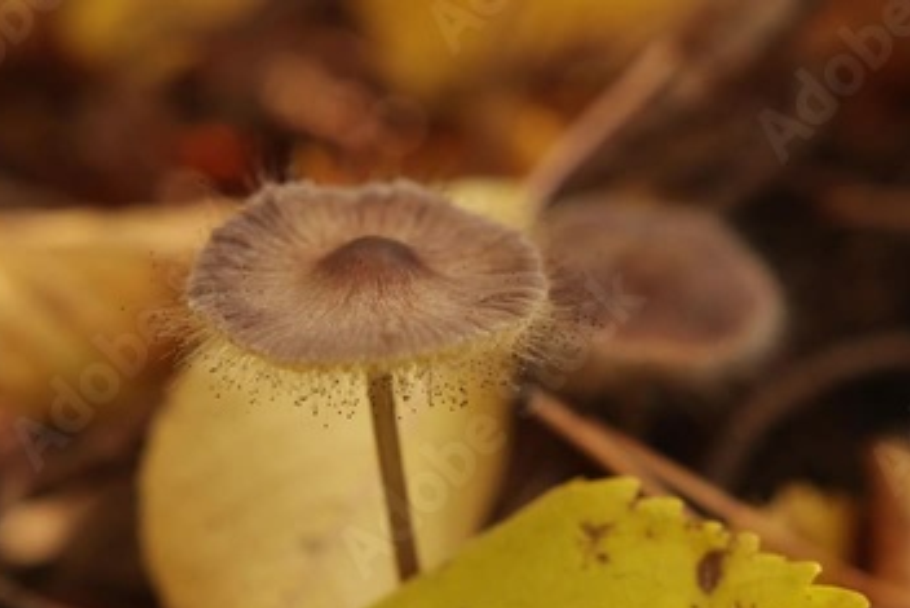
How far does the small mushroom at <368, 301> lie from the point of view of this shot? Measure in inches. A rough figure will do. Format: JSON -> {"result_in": 6}
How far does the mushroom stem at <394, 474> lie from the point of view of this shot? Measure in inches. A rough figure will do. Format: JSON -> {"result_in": 6}
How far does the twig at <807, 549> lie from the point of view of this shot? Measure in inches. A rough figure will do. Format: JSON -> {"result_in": 7}
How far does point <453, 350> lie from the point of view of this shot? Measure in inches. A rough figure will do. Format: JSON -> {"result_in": 5}
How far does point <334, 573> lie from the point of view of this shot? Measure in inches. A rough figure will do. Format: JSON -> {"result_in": 7}
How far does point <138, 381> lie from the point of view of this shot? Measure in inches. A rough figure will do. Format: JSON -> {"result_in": 8}
